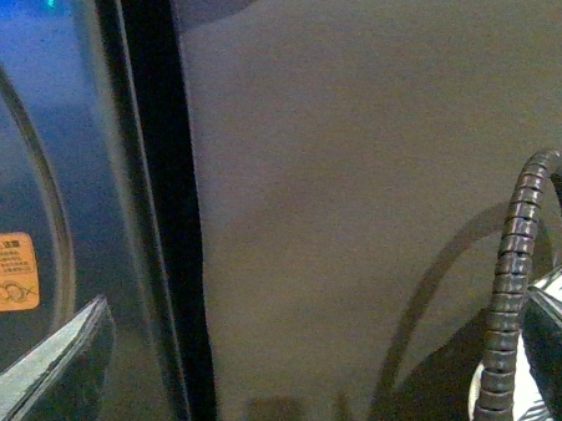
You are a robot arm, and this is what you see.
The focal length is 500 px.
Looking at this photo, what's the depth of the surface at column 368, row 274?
approximately 31.6 centimetres
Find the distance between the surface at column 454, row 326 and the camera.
approximately 33.5 centimetres
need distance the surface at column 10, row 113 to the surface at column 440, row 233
approximately 24.6 centimetres
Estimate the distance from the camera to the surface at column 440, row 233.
approximately 29.8 centimetres
